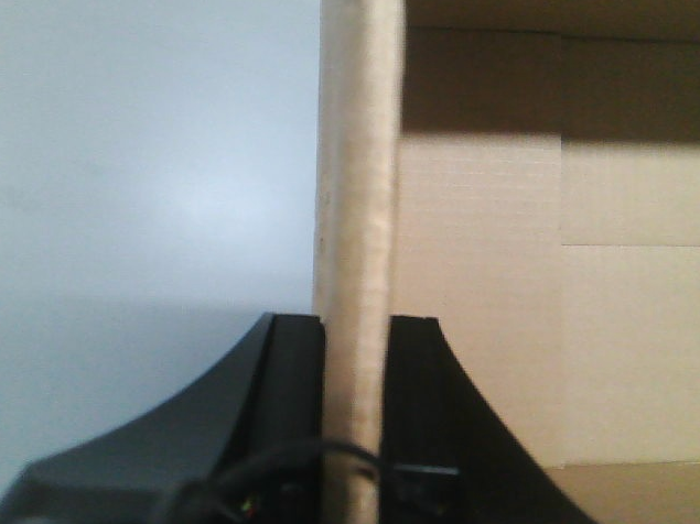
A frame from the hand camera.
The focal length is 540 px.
Nearer to camera: the brown cardboard box at (493, 273), or the spot at (374, 348)?

The spot at (374, 348).

For this image, determine the depth of the spot at (87, 456). Use centimeters. No need to be exact. Spell it out.

Seven centimetres.

the spot at (212, 445) or the spot at (504, 351) nearer to camera

The spot at (212, 445).

How far back from the lens is the spot at (556, 296)? Use centimeters. No need to be exact. Spell it out.

Thirty-two centimetres.

Give the 3D distance separating the brown cardboard box at (493, 273) and the spot at (212, 445). Use centimeters. No need to be exact. Spell it out.

Twenty-six centimetres.

Depth estimate for the spot at (485, 237), please. Use centimeters. No need to be exact. Spell it out.

Thirty-one centimetres.

Find the distance between the spot at (626, 144) and the camera. Use centimeters. No need to be exact. Spell it out.

Thirty-three centimetres.

